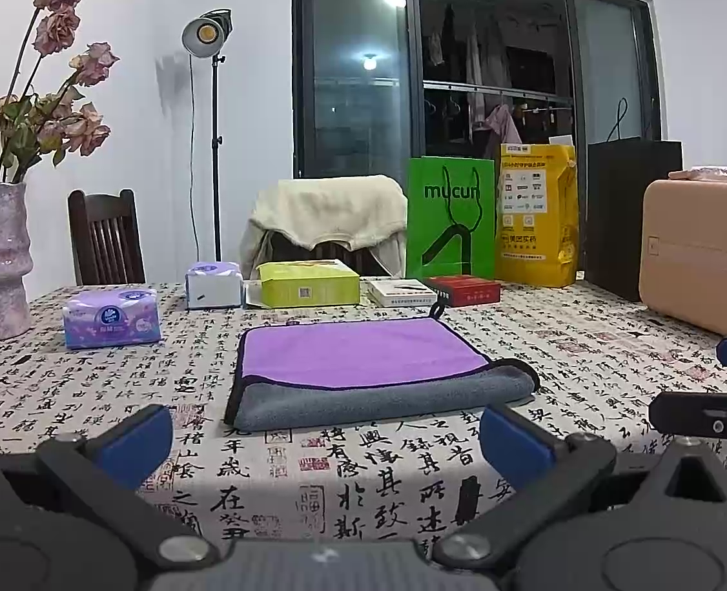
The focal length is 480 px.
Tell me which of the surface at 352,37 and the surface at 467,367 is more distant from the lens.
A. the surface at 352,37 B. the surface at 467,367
A
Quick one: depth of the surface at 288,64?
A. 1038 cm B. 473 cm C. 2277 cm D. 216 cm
D
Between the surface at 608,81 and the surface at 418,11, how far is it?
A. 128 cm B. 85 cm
A
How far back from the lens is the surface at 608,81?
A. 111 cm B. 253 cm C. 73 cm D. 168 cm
B
